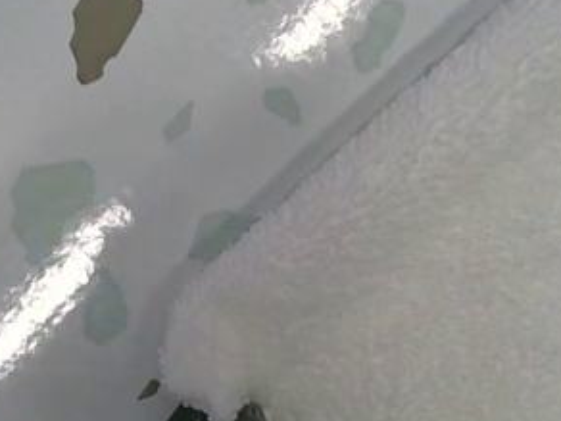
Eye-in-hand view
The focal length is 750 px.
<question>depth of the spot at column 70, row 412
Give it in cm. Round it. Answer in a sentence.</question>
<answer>From where the picture was taken, the spot at column 70, row 412 is about 15 cm away.</answer>
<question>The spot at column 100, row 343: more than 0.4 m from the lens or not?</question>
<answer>No</answer>
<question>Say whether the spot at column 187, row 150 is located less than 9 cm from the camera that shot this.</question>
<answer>No</answer>
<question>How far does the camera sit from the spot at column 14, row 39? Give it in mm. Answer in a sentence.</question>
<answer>In this image, the depth of the spot at column 14, row 39 is roughly 139 mm.</answer>
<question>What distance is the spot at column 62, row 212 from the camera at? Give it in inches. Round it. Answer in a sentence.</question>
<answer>In camera coordinates, the spot at column 62, row 212 has a depth of 6 in.</answer>
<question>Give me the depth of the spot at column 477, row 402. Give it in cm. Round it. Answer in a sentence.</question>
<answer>The distance from the camera to the spot at column 477, row 402 is 15 cm.</answer>
